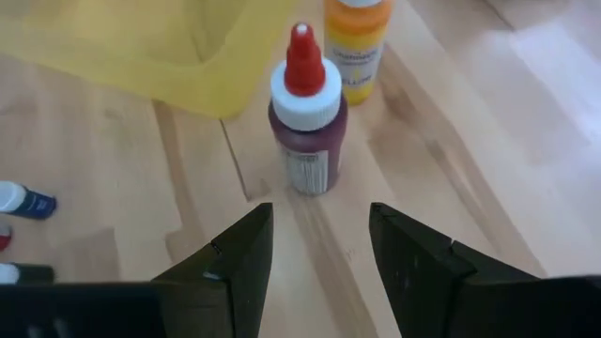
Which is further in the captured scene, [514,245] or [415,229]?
[514,245]

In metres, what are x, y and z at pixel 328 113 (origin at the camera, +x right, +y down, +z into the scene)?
(0.011, -0.021, 0.116)

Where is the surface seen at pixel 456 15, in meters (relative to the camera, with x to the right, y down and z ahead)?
(0.126, -0.121, 0.242)

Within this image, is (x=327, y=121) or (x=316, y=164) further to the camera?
(x=316, y=164)

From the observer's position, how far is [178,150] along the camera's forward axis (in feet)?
0.711

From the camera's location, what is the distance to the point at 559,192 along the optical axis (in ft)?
0.611

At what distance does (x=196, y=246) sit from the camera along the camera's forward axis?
191mm

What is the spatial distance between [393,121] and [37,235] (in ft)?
0.828

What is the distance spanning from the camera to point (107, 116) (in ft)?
0.760

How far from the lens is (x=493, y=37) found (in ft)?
0.760

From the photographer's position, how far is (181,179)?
20.8cm

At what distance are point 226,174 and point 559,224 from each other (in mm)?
207

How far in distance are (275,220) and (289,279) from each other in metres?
0.037

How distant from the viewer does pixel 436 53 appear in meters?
0.230

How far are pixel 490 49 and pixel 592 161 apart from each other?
0.331ft

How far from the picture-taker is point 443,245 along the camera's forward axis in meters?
0.074

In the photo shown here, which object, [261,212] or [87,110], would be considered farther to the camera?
[87,110]
